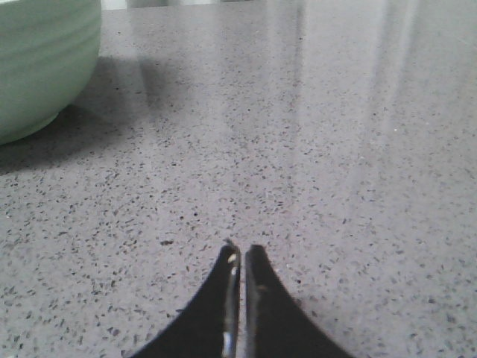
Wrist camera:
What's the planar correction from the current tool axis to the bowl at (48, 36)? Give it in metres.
Shift 0.107 metres to the left and 0.069 metres up.
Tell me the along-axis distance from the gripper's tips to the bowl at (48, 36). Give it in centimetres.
That'd be 12.3 centimetres.
